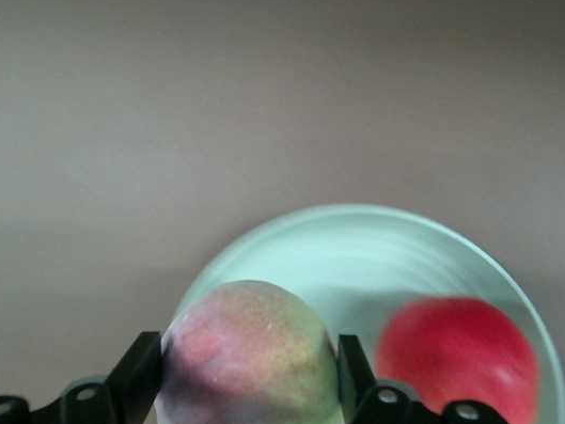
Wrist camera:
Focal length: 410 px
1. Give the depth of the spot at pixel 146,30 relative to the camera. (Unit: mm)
It's about 279 millimeters away.
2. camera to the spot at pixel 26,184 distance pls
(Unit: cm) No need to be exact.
I'd say 28 centimeters.
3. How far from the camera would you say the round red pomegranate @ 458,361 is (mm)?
188 millimeters.
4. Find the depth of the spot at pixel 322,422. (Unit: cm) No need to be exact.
Looks like 14 centimeters.
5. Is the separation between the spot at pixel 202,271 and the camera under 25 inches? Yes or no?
Yes.
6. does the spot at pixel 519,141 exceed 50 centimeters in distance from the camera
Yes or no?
No.
